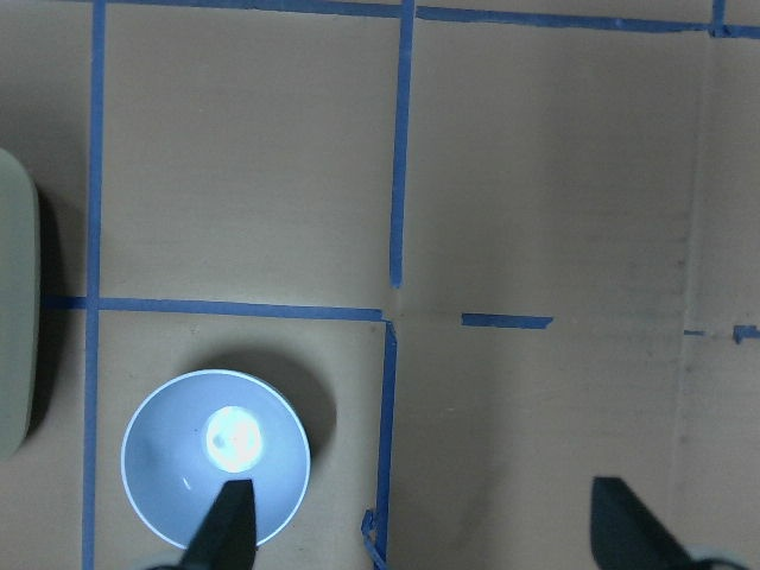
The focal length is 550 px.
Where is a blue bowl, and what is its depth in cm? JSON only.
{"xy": [211, 428], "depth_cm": 44.7}
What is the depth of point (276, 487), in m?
0.428
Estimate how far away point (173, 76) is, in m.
0.431
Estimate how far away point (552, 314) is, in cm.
44.5
